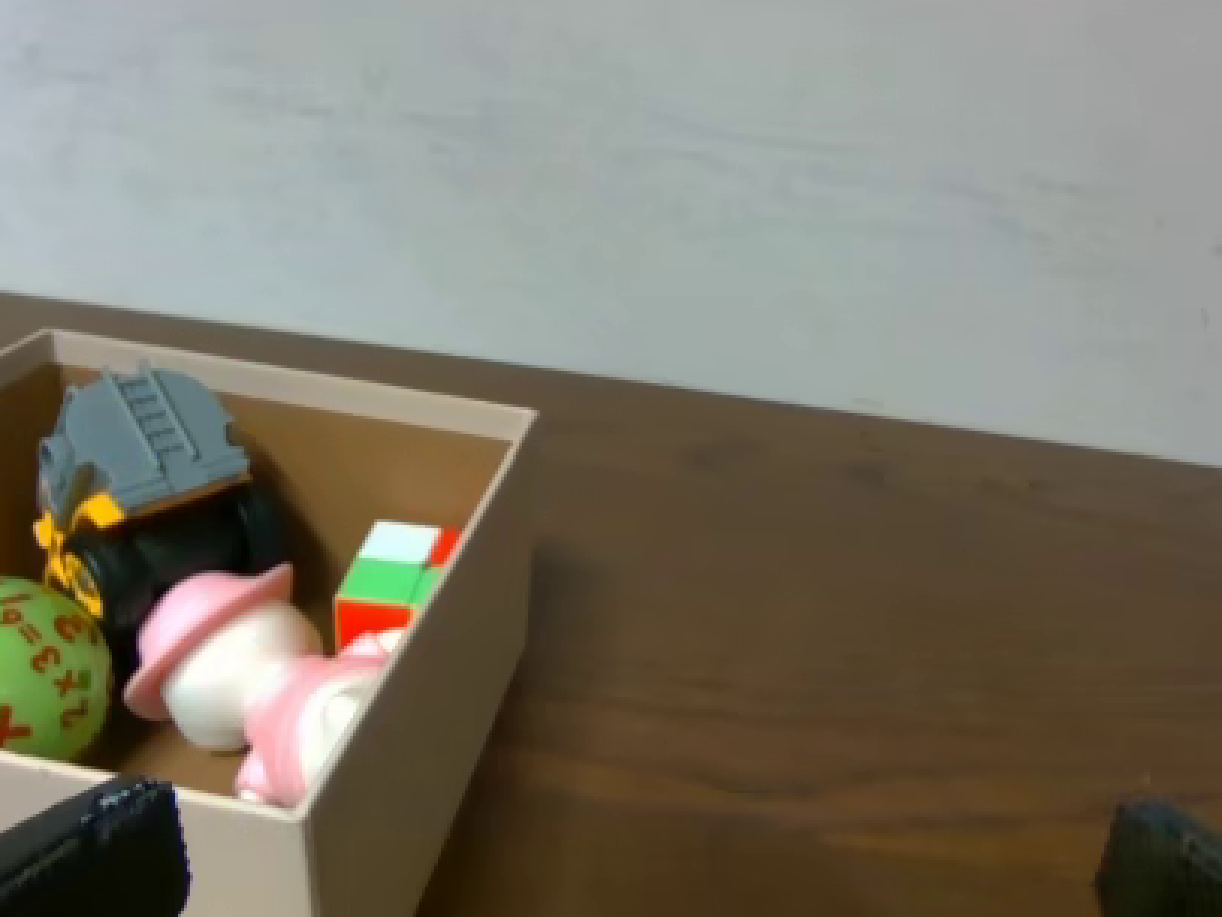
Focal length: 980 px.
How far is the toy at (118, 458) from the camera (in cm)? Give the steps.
Real span ≈ 6.5 cm
Endpoints: (83, 386), (178, 581)
Span in pixels = √((178 - 83)² + (581 - 386)²) = 217 px
Depth = focal length · real span / span in pixels = 980 · 6.5 / 217 = 29.4 cm
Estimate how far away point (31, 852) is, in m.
0.079
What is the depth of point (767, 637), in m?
0.408
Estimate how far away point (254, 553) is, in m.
0.310
